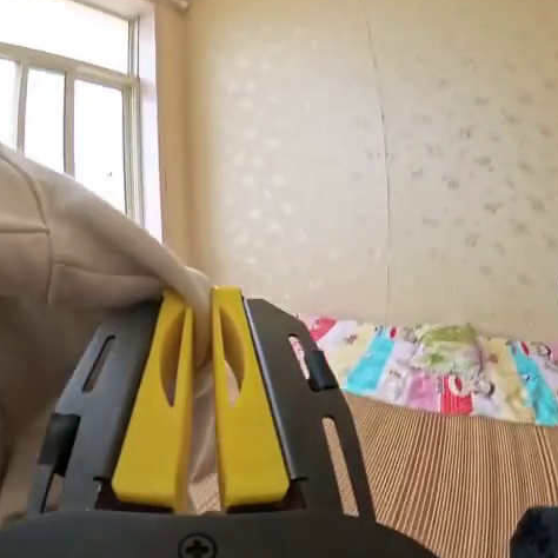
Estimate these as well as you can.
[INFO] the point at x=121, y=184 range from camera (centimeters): 199.7
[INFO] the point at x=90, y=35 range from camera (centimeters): 164.6
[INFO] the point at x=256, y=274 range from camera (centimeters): 211.4
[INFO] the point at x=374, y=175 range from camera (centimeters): 171.7
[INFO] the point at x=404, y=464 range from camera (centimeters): 69.0
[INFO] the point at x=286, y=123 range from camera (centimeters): 189.7
